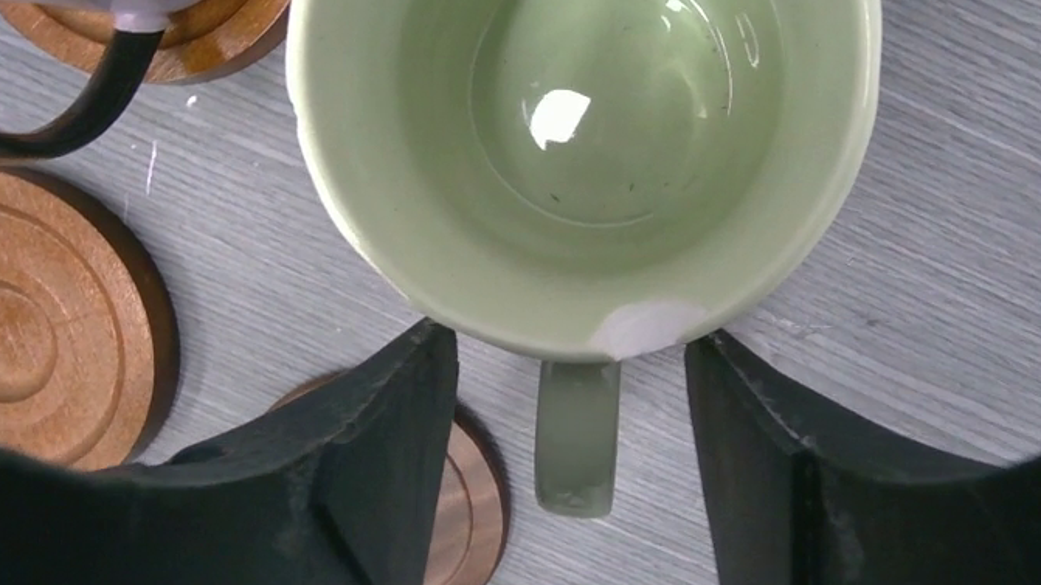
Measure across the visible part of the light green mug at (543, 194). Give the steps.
Physical size: about 7.8 cm
Opposite edges: (320, 194), (846, 194)
Size in the image = 846 - 320 = 526 px
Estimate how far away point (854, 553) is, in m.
0.061
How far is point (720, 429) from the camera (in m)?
0.114
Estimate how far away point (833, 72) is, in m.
0.101
